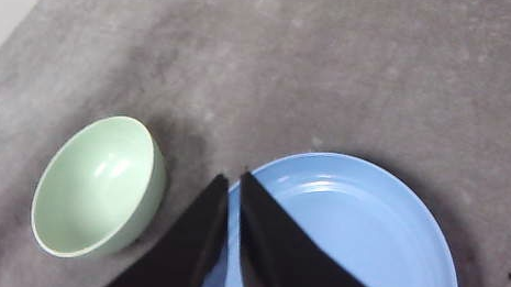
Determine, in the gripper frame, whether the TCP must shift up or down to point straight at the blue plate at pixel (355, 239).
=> down
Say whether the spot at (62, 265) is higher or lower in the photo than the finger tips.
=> lower
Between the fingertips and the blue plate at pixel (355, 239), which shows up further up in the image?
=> the fingertips
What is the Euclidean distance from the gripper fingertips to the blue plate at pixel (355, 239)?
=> 274 millimetres
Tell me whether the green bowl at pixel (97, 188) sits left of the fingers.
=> yes
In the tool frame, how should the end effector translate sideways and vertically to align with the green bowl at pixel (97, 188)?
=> left by 138 millimetres, then down by 224 millimetres
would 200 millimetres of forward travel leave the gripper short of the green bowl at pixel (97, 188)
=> yes
